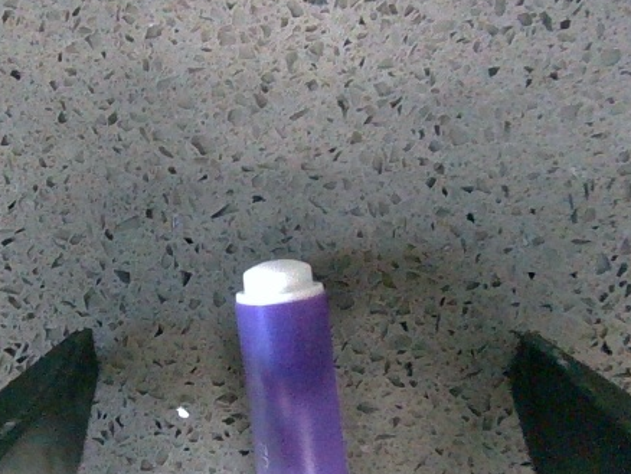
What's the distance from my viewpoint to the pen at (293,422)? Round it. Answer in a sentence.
The camera is 0.09 m from the pen at (293,422).

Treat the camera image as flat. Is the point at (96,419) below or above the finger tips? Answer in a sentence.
The point at (96,419) appears below the finger tips in the camera image.

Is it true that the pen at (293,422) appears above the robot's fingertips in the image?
No.

